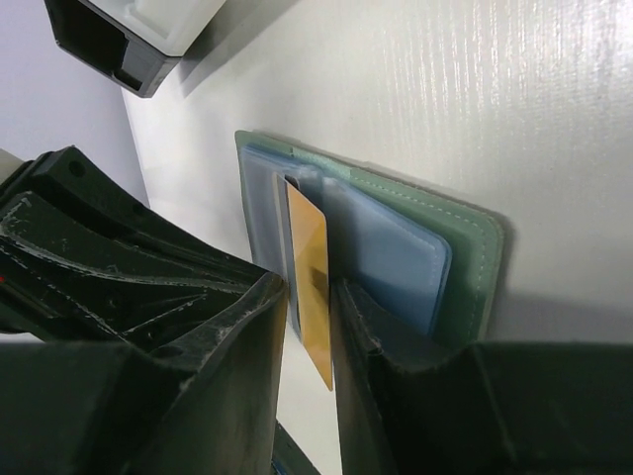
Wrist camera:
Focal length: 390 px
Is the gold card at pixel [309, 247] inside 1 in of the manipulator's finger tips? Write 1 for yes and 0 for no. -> 1
